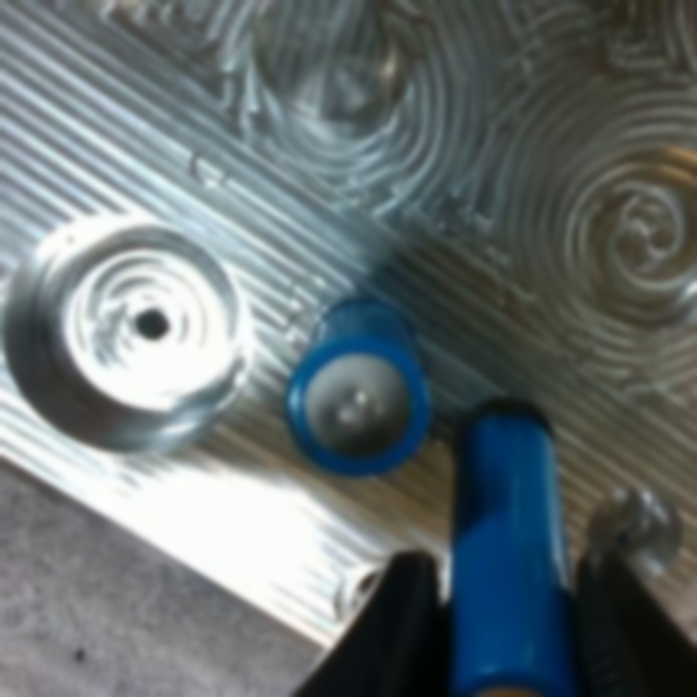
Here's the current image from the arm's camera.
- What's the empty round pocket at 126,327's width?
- 4.0 cm
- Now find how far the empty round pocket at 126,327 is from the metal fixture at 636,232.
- 8.9 cm
